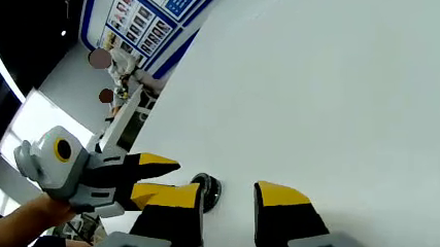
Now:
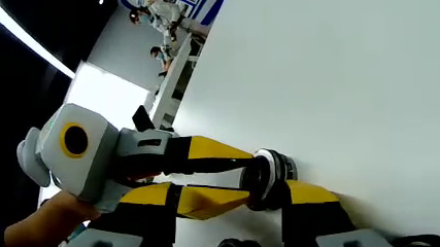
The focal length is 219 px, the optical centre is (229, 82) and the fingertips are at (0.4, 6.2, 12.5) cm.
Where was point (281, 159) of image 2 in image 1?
[215, 178]
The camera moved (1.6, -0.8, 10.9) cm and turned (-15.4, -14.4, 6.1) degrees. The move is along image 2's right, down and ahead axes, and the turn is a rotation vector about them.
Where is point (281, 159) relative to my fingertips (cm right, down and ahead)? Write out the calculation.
In image 1: (215, 178)
Lens distortion: too large to triangulate
Depth ≈ 13.1 cm
Right of the camera ≈ 3.4 cm
Down from the camera ≈ 4.9 cm
From the fingertips = (right, down, depth) - fingertips = (3.4, 4.9, 13.1) - (0.4, 6.2, 12.5) = (3.0, -1.3, 0.6) cm
Between the fingers? maybe
